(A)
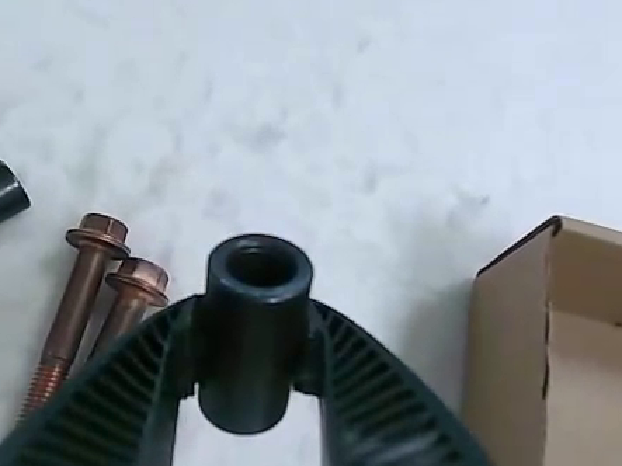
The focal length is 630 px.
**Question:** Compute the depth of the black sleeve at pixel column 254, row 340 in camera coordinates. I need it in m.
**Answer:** 0.118

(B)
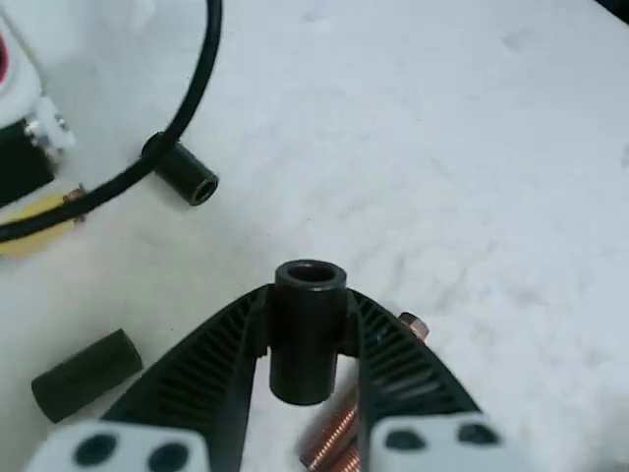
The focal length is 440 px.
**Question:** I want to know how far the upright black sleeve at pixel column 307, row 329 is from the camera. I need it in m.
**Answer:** 0.124

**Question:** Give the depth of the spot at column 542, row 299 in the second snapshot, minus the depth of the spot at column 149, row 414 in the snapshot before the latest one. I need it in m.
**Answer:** 0.130

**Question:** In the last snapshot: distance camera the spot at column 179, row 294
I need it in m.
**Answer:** 0.198

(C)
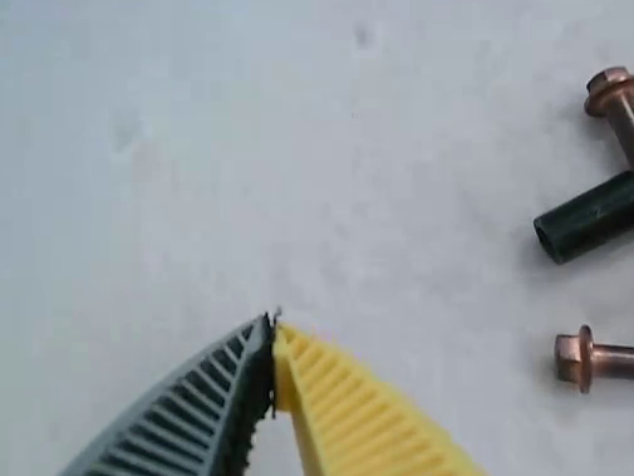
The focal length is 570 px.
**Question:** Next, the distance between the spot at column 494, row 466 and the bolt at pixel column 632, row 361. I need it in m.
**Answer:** 0.056

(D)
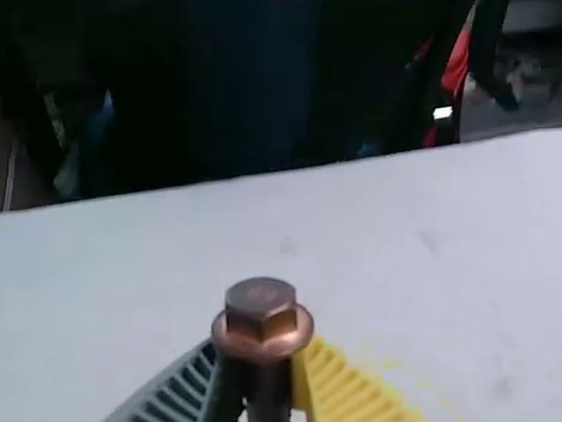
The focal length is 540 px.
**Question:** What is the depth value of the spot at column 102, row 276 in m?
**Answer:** 0.402

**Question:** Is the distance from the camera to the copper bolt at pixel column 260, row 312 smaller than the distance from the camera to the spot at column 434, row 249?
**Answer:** Yes

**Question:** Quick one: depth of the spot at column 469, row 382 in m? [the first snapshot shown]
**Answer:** 0.207

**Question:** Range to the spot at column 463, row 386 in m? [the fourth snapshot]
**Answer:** 0.304

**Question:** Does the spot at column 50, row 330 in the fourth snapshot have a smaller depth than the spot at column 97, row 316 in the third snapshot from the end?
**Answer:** No

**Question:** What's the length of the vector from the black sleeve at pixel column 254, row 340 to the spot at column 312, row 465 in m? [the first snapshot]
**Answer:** 0.090

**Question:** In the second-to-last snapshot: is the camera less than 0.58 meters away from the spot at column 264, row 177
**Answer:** Yes

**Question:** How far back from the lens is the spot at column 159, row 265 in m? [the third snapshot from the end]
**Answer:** 0.202

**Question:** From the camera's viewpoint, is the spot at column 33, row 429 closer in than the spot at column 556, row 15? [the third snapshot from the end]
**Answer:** Yes

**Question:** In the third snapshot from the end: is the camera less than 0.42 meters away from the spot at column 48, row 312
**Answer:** Yes

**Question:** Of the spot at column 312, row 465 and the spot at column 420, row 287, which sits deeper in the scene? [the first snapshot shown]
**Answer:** spot at column 420, row 287

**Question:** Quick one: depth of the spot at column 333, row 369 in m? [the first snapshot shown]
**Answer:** 0.109

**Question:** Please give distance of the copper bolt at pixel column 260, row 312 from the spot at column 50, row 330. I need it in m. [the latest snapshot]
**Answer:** 0.304

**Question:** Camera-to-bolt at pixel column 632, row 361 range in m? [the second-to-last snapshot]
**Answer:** 0.176

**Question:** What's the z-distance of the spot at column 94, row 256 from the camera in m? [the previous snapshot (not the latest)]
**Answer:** 0.310

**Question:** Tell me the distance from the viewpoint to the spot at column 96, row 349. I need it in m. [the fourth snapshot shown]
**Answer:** 0.353

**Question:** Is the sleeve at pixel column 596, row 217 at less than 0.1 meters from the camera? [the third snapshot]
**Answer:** No

